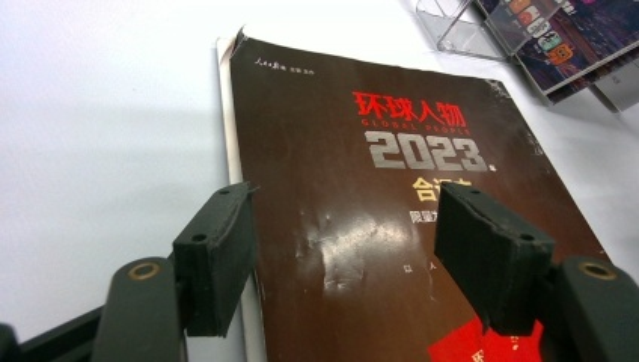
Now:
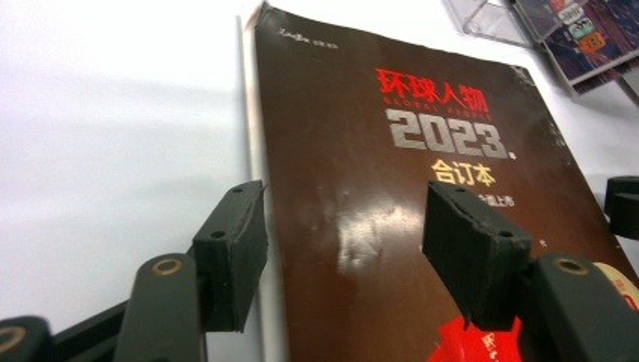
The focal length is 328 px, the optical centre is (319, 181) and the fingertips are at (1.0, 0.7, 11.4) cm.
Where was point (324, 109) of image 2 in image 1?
[303, 135]
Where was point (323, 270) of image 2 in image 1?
[307, 298]
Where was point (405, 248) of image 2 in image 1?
[389, 270]
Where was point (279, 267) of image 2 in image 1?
[260, 298]
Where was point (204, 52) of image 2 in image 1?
[180, 84]
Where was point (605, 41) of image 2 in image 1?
[572, 52]
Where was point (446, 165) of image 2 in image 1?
[427, 182]
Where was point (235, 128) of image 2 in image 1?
[212, 155]
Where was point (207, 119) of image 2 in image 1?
[183, 145]
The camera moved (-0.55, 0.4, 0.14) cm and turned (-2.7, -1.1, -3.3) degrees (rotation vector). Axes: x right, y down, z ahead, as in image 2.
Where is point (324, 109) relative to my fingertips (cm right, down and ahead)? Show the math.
In image 1: (303, 135)
Lens distortion: small
Corrected for the turn = (303, 135) rotated by (2.7, 1.1, 3.3) degrees = (312, 118)
Shift in x = 312 - 324 = -12 px
Pixels from centre = 312 - 319 = -7 px
Depth = (focal length * move right - pixels from centre * move ahead) / shift = (328 * (-0.55) - (-7) * 0.14) / (-12) = (-180.4 - (-0.98)) / (-12) = -179.42 / (-12) = 15.0 cm
Right of the camera = (x - centre x) * depth / focal length = (324 - 319) * 15.0 / 328 = 0.2 cm
Down from the camera = (y - centre y) * depth / focal length = (109 - 181) * 15.0 / 328 = -3.3 cm
From the fingertips = (right, down, depth) - fingertips = (0.2, -3.3, 15.0) - (1.0, 0.7, 11.4) = (-0.8, -4.0, 3.6) cm
Would the fingertips close on that exact spot? no
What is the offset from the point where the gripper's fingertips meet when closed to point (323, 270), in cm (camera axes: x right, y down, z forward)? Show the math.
In image 1: (307, 298)
Lens distortion: small
Corrected for the turn = (307, 298) rotated by (2.7, 1.1, 3.3) degrees = (307, 280)
Shift in x = 307 - 323 = -16 px
Pixels from centre = 307 - 319 = -12 px
Depth = (focal length * move right - pixels from centre * move ahead) / shift = (328 * (-0.55) - (-12) * 0.14) / (-16) = (-180.4 - (-1.68)) / (-16) = -178.72 / (-16) = 11.2 cm
Right of the camera = (x - centre x) * depth / focal length = (323 - 319) * 11.2 / 328 = 0.1 cm
Down from the camera = (y - centre y) * depth / focal length = (270 - 181) * 11.2 / 328 = 3.0 cm
From the fingertips = (right, down, depth) - fingertips = (0.1, 3.0, 11.2) - (1.0, 0.7, 11.4) = (-0.9, 2.3, -0.2) cm
Would the fingertips close on that exact spot? no
